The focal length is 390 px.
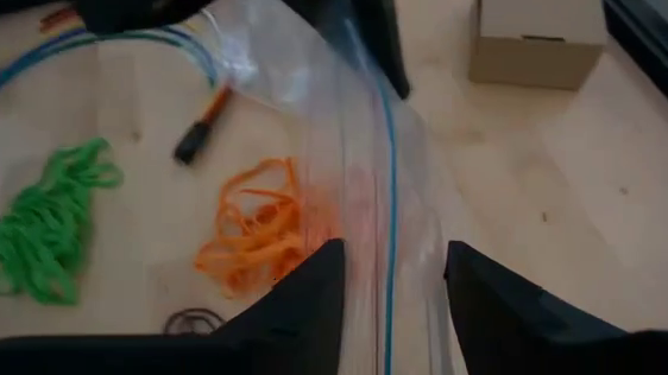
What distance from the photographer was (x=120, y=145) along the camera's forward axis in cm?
37.0

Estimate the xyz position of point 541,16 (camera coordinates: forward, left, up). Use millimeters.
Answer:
(323, -179, 149)

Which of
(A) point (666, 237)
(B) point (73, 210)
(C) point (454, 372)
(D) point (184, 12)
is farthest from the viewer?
(B) point (73, 210)

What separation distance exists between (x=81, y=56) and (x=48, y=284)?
0.850 feet

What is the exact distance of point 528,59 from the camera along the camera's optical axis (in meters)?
0.330

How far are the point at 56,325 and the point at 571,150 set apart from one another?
0.432m

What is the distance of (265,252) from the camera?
0.267 metres

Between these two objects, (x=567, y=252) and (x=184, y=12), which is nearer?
(x=184, y=12)

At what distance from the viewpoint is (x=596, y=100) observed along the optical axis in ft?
1.113

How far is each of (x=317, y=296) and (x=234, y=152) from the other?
298 mm

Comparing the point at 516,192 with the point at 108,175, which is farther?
the point at 108,175

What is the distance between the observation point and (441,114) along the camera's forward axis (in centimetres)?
34.9

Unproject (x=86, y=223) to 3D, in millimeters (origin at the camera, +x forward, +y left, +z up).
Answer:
(329, 205, -30)

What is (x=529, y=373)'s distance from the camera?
5.8cm

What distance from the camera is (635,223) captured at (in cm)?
28.2

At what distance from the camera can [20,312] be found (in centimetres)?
30.4

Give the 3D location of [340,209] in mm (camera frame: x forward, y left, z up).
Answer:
(301, -6, -17)

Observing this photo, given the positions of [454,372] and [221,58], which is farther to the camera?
[221,58]

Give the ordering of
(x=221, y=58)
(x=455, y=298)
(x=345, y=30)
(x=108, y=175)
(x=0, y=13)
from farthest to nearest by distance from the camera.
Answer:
(x=0, y=13)
(x=221, y=58)
(x=108, y=175)
(x=345, y=30)
(x=455, y=298)

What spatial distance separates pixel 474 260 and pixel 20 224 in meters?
0.354

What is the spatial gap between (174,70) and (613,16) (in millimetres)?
450

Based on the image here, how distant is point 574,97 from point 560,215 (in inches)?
4.92

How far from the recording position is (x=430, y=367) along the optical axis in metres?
0.252
